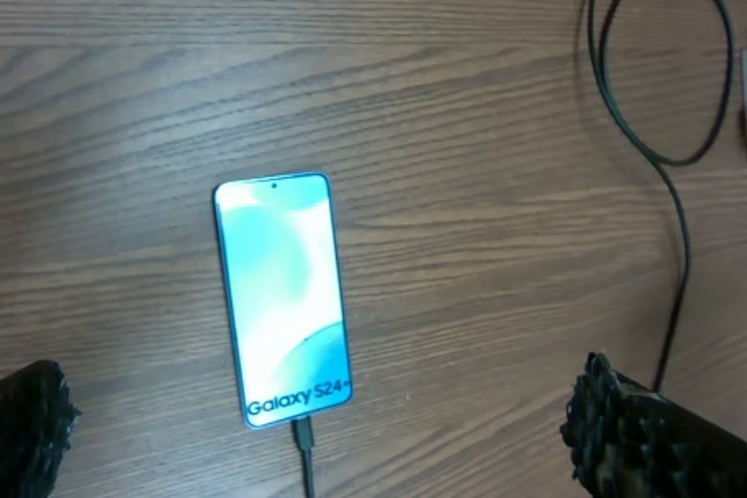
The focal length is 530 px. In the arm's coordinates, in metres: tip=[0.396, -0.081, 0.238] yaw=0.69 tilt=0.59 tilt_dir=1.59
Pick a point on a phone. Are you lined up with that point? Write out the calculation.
Phone: pixel (274, 213)
Going straight down, the gripper lands at: (171, 256)
Offset right in the picture ≈ 0.062 m
Offset up in the picture ≈ 0.027 m
Picture right, in the arm's axes = (cos(yaw), sin(yaw)) = (cos(0.69), sin(0.69)) = (0.771, 0.637)
Picture up, in the arm's axes = (-sin(yaw), cos(yaw)) = (-0.637, 0.771)
Move = offset right * picture right + offset up * picture up = 0.062 * (0.771, 0.637) + 0.027 * (-0.637, 0.771) = (0.031, 0.060) m
Goal = tip + move = (0.396, -0.081) + (0.031, 0.060) = (0.427, -0.021) m
Distance to move = sqrt(0.031^2 + 0.060^2) = 0.068 m
Lined up (within 0.02 m)? 0.068 >= 0.02, so no
